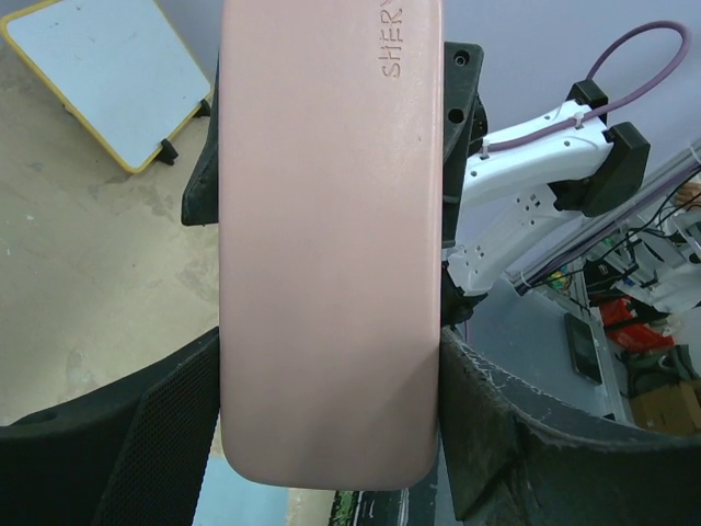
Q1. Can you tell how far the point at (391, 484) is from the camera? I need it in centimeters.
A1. 12.6 cm.

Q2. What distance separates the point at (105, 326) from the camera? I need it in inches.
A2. 19.0 in.

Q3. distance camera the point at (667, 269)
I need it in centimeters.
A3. 133.6 cm.

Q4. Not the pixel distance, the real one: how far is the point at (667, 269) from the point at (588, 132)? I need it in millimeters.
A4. 1233 mm.

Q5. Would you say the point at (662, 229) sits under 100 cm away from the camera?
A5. Yes.

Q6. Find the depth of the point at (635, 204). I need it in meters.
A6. 0.780 m.

